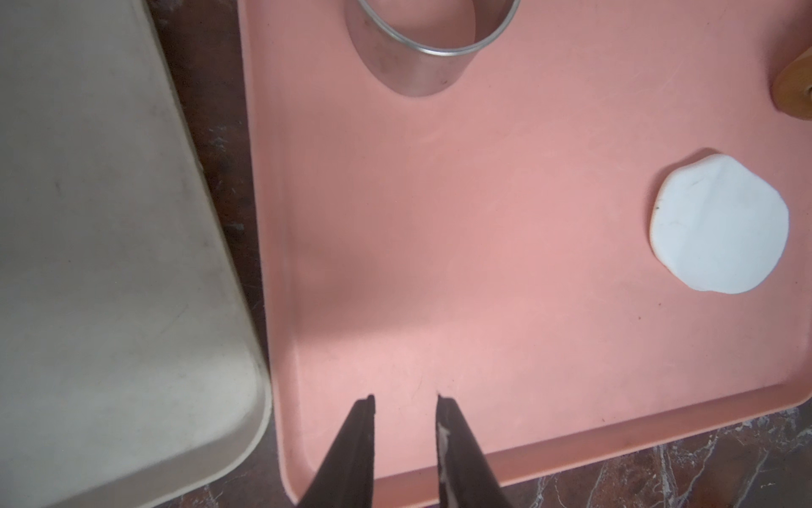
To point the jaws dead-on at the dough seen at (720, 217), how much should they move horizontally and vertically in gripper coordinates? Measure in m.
It's 0.201 m right and 0.025 m up.
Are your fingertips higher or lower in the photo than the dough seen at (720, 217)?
In the photo, the fingertips appear lower than the dough seen at (720, 217).
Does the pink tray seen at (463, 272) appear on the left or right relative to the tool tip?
Right, no doubt.
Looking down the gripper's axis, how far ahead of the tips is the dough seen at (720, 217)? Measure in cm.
Estimated 10.8 cm.
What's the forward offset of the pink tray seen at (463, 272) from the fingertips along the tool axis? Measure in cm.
Roughly 6.7 cm ahead of the tips.
